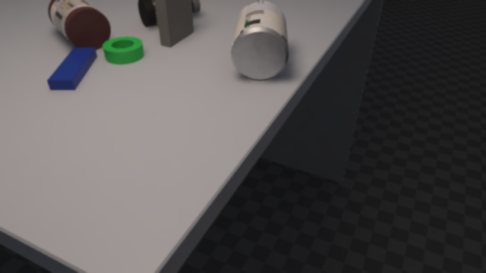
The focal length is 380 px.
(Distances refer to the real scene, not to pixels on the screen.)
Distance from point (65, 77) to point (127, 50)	4 in
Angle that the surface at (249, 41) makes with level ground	90°
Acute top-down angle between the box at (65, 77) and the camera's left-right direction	89°
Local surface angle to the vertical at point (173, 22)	0°
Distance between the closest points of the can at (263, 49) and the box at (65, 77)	8 in
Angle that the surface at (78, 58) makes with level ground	0°
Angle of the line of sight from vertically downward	53°
